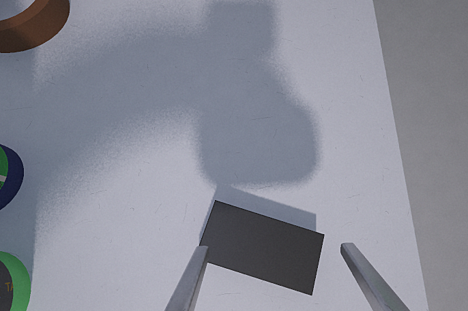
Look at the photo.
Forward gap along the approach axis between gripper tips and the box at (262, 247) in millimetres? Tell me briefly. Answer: 43 mm from the fingertips.
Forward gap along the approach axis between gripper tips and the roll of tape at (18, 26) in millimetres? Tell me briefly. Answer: 125 mm from the fingertips.
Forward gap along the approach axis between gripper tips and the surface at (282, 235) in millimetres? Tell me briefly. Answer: 48 mm from the fingertips.
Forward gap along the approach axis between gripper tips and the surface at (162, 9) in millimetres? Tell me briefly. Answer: 179 mm from the fingertips.
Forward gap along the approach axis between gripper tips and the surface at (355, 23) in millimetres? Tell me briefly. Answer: 190 mm from the fingertips.
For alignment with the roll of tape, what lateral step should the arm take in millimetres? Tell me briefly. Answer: Should be 215 mm to the left.
